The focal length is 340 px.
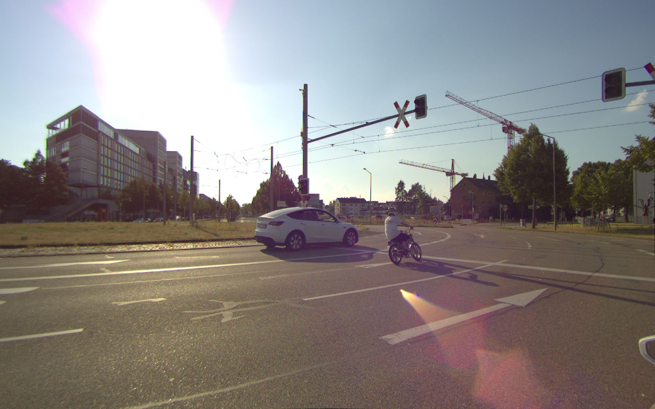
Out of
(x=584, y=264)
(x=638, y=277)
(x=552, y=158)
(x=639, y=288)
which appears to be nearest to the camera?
(x=639, y=288)

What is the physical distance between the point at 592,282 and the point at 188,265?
9.38 metres

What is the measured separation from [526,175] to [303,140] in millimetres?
30102

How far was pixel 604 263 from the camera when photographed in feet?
32.6

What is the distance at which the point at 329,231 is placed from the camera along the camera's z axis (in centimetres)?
1369

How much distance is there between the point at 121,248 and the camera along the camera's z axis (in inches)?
458

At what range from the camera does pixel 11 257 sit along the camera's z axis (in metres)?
9.79

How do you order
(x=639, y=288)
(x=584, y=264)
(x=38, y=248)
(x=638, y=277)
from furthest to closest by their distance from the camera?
1. (x=38, y=248)
2. (x=584, y=264)
3. (x=638, y=277)
4. (x=639, y=288)

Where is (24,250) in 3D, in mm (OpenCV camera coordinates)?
(-9854, 1338, 10815)

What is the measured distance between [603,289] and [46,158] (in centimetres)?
7574

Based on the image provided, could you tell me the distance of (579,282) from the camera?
7331 millimetres

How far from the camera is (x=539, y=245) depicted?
1550 cm

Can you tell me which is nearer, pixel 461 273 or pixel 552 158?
pixel 461 273

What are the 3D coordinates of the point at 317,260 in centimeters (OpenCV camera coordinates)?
(-37, 151, 980)

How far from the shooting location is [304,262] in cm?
928

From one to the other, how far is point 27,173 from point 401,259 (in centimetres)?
6994

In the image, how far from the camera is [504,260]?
10226mm

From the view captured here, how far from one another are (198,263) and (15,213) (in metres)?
92.4

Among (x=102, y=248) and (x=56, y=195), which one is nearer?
(x=102, y=248)

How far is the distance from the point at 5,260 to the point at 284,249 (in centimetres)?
786

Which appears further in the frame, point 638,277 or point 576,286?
point 638,277

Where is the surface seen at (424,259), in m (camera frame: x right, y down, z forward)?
(2.88, 1.54, 10.28)

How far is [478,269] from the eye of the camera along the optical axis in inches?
343
